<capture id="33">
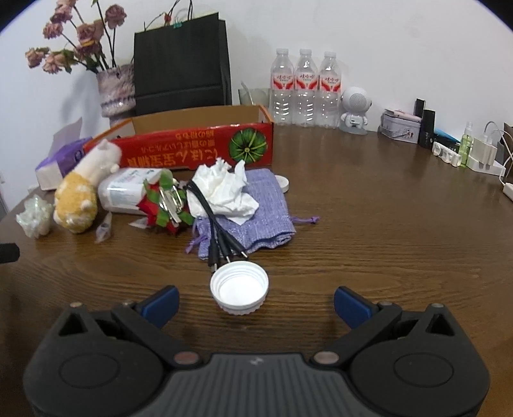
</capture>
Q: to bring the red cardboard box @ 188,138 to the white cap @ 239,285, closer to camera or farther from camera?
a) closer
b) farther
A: a
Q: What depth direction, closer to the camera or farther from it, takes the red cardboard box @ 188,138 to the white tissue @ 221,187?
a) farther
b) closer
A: b
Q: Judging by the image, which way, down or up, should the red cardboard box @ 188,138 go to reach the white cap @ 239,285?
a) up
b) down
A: b
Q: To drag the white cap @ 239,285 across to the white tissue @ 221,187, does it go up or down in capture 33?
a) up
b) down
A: a
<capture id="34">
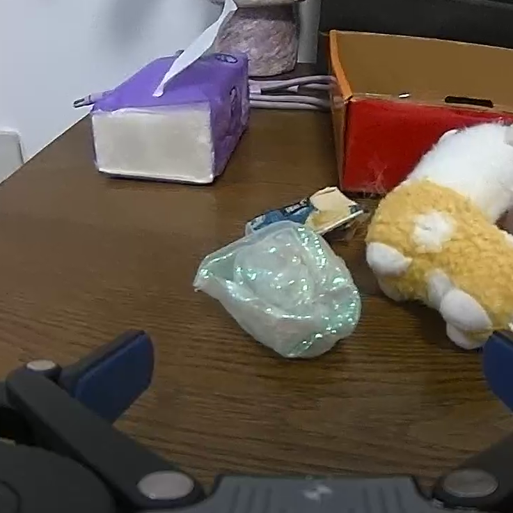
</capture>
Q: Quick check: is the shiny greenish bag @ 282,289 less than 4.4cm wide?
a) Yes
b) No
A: b
